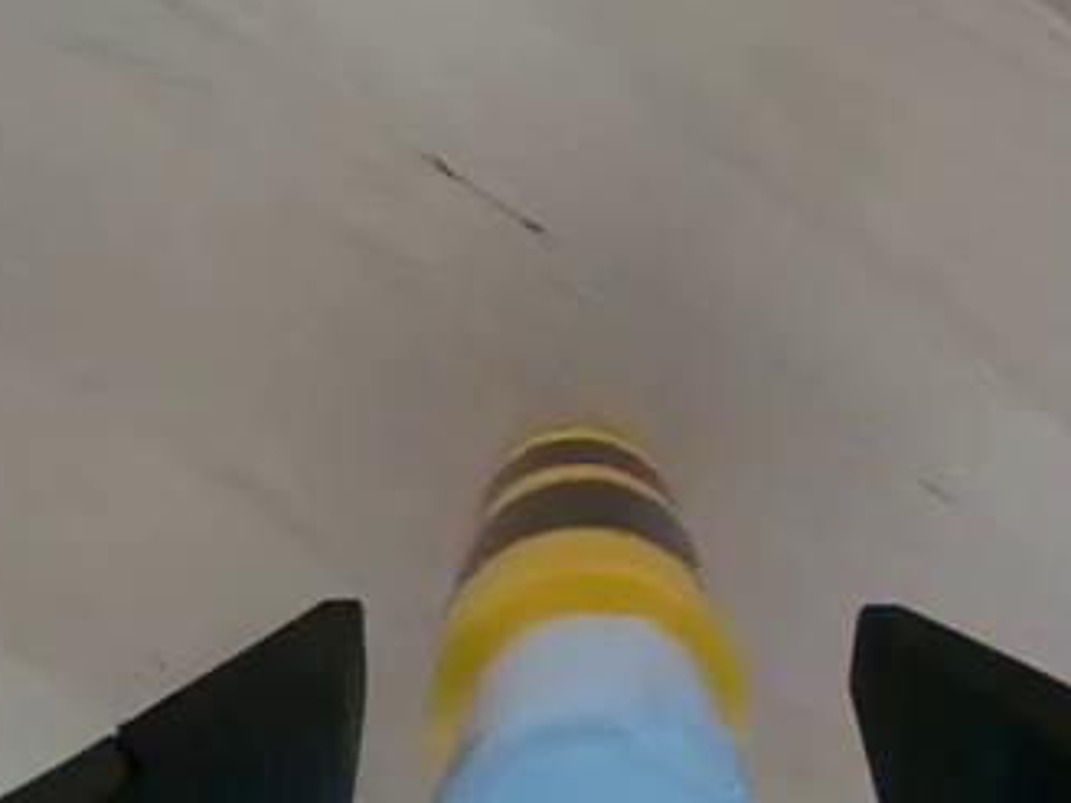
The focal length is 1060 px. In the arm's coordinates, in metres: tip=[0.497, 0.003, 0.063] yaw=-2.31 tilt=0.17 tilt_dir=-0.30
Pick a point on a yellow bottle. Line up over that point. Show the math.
Yellow bottle: at (592, 755)
Going straight down, the gripper lands at: (622, 648)
Offset right in the picture ≈ -0.003 m
Offset up in the picture ≈ 0.002 m
Picture right, in the arm's axes = (cos(yaw), sin(yaw)) = (cos(-2.31), sin(-2.31)) = (-0.674, -0.739)
Picture up, in the arm's axes = (-sin(yaw), cos(yaw)) = (0.739, -0.674)
Move = offset right · picture right + offset up · picture up = -0.003 · (-0.674, -0.739) + 0.002 · (0.739, -0.674) = (0.004, 0.001) m
Goal = tip + move = (0.497, 0.003) + (0.004, 0.001) = (0.501, 0.004) m
Length of the move = √(0.004² + 0.001²) = 0.004 m
Lined up before the move (within 0.02 m)? 0.004 < 0.02, so yes
